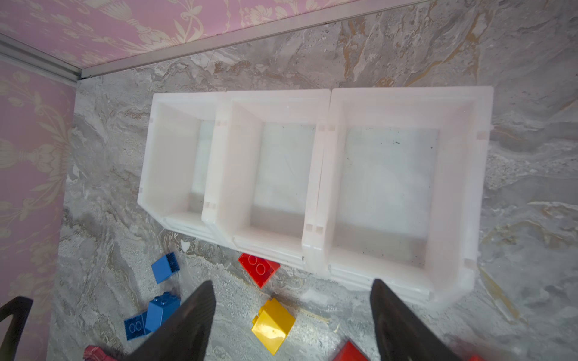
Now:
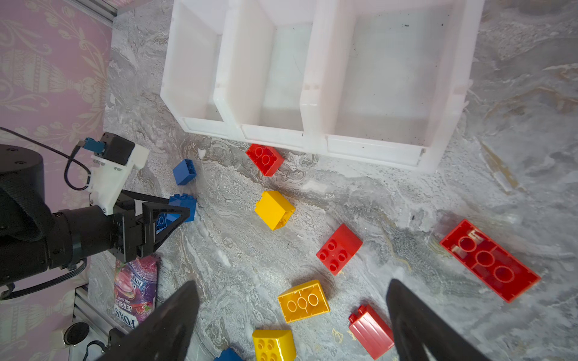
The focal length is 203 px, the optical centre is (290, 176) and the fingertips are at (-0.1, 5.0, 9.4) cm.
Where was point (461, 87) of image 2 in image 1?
[471, 261]
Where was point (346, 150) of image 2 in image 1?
[350, 277]
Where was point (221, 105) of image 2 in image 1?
[211, 225]
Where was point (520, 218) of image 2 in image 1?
[525, 350]
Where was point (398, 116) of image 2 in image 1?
[396, 233]
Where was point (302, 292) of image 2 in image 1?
out of view
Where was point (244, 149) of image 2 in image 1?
[236, 253]
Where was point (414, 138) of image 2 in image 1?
[415, 257]
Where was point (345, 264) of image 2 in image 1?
out of view
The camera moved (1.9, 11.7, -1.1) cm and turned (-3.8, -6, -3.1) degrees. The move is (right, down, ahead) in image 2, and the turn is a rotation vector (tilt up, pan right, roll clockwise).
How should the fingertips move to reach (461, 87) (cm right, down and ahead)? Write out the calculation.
Match in image 1: (471, 261)
Lens distortion: small
Corrected for the turn = (471, 261) rotated by (3.8, 6, 3.1) degrees = (502, 264)
Shift in y = 264 − 87 = 177 px
Pixels from centre = 264 − 176 = 88 px
Depth = (focal length × move down − pixels from centre × move ahead) ÷ shift = (203 × 11.7 − 88 × (-1.1)) ÷ 177 = (2375.1 − (-96.8)) ÷ 177 = 2471.9 ÷ 177 = 14.0 cm
Right of the camera ≈ 11.8 cm
Down from the camera ≈ -5.7 cm
Offset = (right, down, depth) − fingertips = (11.8, -5.7, 14.0) − (-0.1, 5.0, 9.4) = (11.9, -10.7, 4.6) cm
Between the fingers? no
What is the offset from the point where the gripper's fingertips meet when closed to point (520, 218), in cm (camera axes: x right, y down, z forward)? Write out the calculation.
Match in image 1: (525, 350)
Lens distortion: small
Corrected for the turn = (525, 350) rotated by (3.8, 6, 3.1) degrees = (554, 363)
Shift in y = 363 − 218 = 145 px
Pixels from centre = 363 − 176 = 187 px
Depth = (focal length × move down − pixels from centre × move ahead) ÷ shift = (203 × 11.7 − 187 × (-1.1)) ÷ 145 = (2375.1 − (-205.7)) ÷ 145 = 2580.8 ÷ 145 = 17.8 cm
Right of the camera = (x − centre x) × depth ÷ focal length = (520 − 290) × 17.8 ÷ 203 = 20.2 cm
Down from the camera = (y − centre y) × depth ÷ focal length = (218 − 176) × 17.8 ÷ 203 = 3.7 cm
Offset = (right, down, depth) − fingertips = (20.2, 3.7, 17.8) − (-0.1, 5.0, 9.4) = (20.3, -1.3, 8.4) cm
Between the fingers? no
